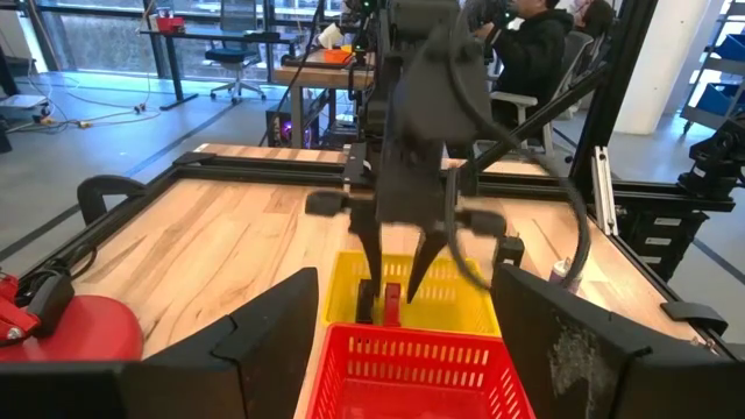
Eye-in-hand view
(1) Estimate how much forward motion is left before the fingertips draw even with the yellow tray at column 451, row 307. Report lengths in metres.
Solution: Looks like 0.260 metres.
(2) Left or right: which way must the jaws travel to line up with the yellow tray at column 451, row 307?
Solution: Going by the photo, right.
